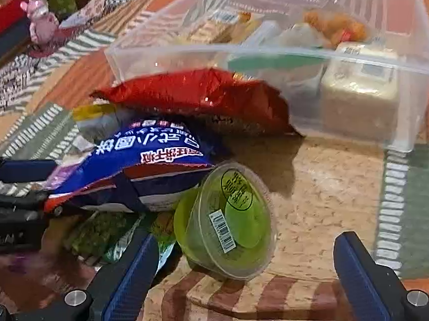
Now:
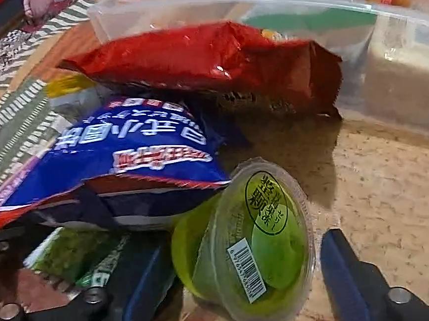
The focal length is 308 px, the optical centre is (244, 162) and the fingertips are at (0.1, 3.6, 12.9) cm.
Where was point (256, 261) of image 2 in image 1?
[229, 226]
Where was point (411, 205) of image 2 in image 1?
[354, 198]
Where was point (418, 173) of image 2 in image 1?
[361, 175]
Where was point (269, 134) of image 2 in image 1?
[247, 146]
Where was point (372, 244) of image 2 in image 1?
[319, 224]
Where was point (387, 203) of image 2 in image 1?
[333, 196]
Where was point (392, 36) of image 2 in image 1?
[342, 70]
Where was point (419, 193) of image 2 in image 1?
[361, 189]
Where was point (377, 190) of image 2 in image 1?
[326, 188]
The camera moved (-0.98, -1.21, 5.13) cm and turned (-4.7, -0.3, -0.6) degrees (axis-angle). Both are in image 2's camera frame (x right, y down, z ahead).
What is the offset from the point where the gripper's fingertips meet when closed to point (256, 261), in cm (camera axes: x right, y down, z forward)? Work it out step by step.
Match in image 1: (229, 226)
Lens distortion: small
Without the rotation = (229, 226) rotated by (4.7, 0.3, 0.6) degrees = (230, 200)
Parallax in y = 200 - 261 = -61 px
Pixels from centre = 200 - 162 = 38 px
Depth = (focal length · move down - pixels from centre · move ahead) / parallax = (308 · (-1.21) - 38 · 5.13) / (-61) = (-372.68 - 194.94) / (-61) = -567.62 / (-61) = 9.3 cm
Right of the camera = (x - centre x) · depth / focal length = (256 - 244) · 9.3 / 308 = 0.4 cm
Down from the camera = (y - centre y) · depth / focal length = (261 - 162) · 9.3 / 308 = 3.0 cm
From the fingertips = (right, down, depth) - fingertips = (0.4, 3.0, 9.3) - (0.1, 3.6, 12.9) = (0.3, -0.6, -3.6) cm
Is that point where the fingertips would close? maybe
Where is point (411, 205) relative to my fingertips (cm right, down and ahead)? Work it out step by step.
Match in image 1: (354, 198)
Lens distortion: too large to triangulate
Depth by eye ≈ 12.2 cm
Right of the camera ≈ 7.5 cm
Down from the camera ≈ 1.9 cm
From the fingertips = (right, down, depth) - fingertips = (7.5, 1.9, 12.2) - (0.1, 3.6, 12.9) = (7.4, -1.7, -0.7) cm
Is that point where the fingertips would close? no
